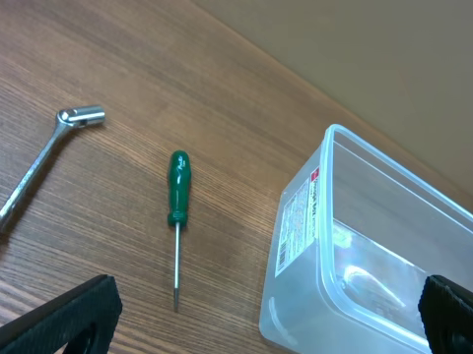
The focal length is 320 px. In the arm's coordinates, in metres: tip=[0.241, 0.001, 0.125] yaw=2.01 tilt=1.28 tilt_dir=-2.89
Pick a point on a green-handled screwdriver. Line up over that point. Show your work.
Green-handled screwdriver: pixel (178, 173)
Spot straight below the gripper: below the image
Error right in the image ≈ -0.013 m
Error up in the image ≈ 0.150 m
Image right, in the arm's axes = (cos(yaw), sin(yaw)) = (cos(2.01), sin(2.01)) = (-0.425, 0.905)
Image up, in the arm's axes = (-sin(yaw), cos(yaw)) = (-0.905, -0.425)
Move = error right · image right + error up · image up = -0.013 · (-0.425, 0.905) + 0.150 · (-0.905, -0.425) = (-0.130, -0.076) m
Target = tip + move = (0.241, 0.001) + (-0.130, -0.076) = (0.111, -0.075) m
Length of the move = √((-0.130)² + (-0.076)²) = 0.151 m
Already lined up (within 0.02 m)? 0.151 ≥ 0.02, so no
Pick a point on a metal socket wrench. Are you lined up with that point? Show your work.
Metal socket wrench: pixel (73, 118)
Spot straight below the gripper: below the image
Error right in the image ≈ -0.102 m
Error up in the image ≈ 0.165 m
Image right, in the arm's axes = (cos(yaw), sin(yaw)) = (cos(2.01), sin(2.01)) = (-0.425, 0.905)
Image up, in the arm's axes = (-sin(yaw), cos(yaw)) = (-0.905, -0.425)
Move = error right · image right + error up · image up = -0.102 · (-0.425, 0.905) + 0.165 · (-0.905, -0.425) = (-0.106, -0.162) m
Target = tip + move = (0.241, 0.001) + (-0.106, -0.162) = (0.135, -0.161) m
Length of the move = √((-0.106)² + (-0.162)²) = 0.194 m
Lined up (within 0.02 m)? 0.194 ≥ 0.02, so no
